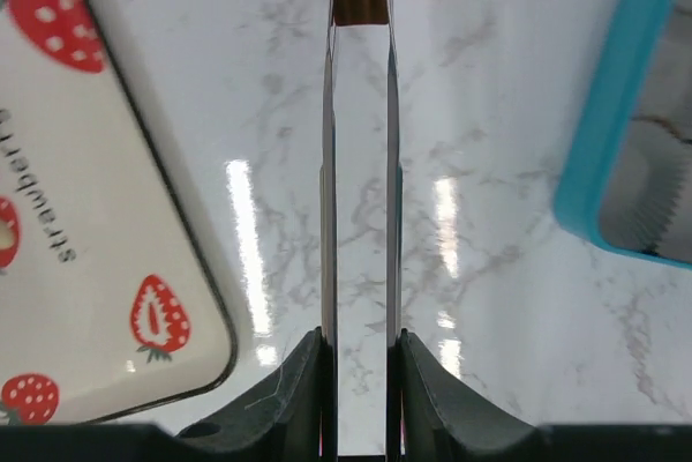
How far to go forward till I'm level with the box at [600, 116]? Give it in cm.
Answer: about 15.2 centimetres
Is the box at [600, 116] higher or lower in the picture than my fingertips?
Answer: higher
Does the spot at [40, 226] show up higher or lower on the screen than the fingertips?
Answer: higher
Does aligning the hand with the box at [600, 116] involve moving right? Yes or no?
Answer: yes
